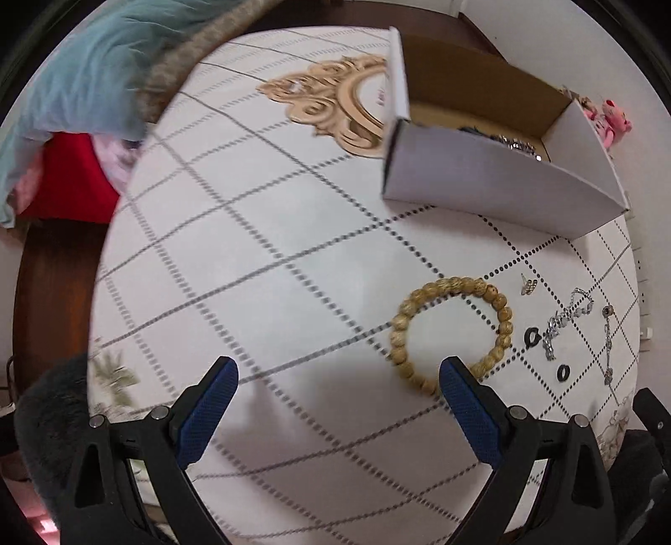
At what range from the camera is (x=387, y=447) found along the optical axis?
12.5 centimetres

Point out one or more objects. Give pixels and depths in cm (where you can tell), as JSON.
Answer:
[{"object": "quilted table", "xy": [260, 235], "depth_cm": 15.2}, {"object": "wooden bead bracelet", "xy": [451, 333]}]

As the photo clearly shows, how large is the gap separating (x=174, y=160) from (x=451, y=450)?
299 millimetres

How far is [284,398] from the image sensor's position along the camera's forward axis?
0.432 ft

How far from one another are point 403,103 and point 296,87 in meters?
0.154

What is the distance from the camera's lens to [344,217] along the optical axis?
15.4cm

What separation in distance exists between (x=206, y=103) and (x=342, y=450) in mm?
312

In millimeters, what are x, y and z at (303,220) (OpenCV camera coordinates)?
(-21, -39, 154)

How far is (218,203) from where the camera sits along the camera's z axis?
158 mm

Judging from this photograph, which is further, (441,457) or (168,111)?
(168,111)

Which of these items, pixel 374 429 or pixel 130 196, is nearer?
pixel 374 429

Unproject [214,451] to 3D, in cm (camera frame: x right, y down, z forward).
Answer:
(-7.7, 10.5, 12.3)

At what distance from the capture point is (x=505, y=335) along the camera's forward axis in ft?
0.435

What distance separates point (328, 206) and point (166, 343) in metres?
0.139

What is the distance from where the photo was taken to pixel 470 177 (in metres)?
0.116

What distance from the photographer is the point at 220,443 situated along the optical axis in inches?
4.91

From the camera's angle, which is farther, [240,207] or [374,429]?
[240,207]

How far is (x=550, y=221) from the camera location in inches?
5.28
